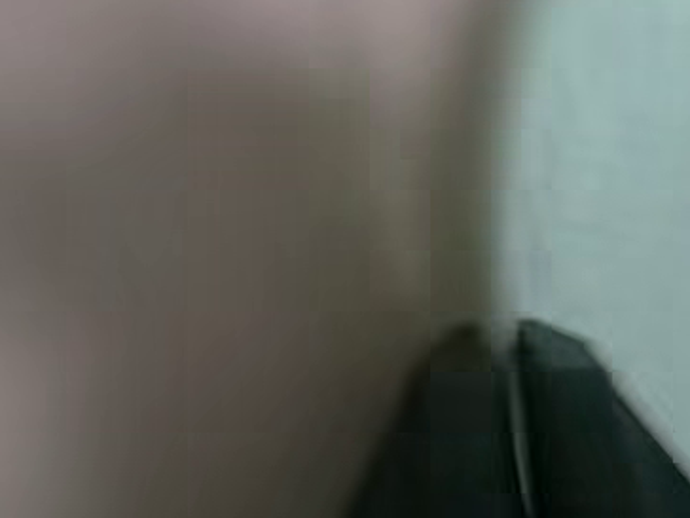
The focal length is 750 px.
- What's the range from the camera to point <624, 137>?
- 11.2 cm
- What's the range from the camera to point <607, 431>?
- 6.9 cm
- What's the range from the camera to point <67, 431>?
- 8.7 cm
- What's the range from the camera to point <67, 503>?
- 8.5 cm
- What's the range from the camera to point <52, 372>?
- 8.6 cm
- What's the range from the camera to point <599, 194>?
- 11.0 cm
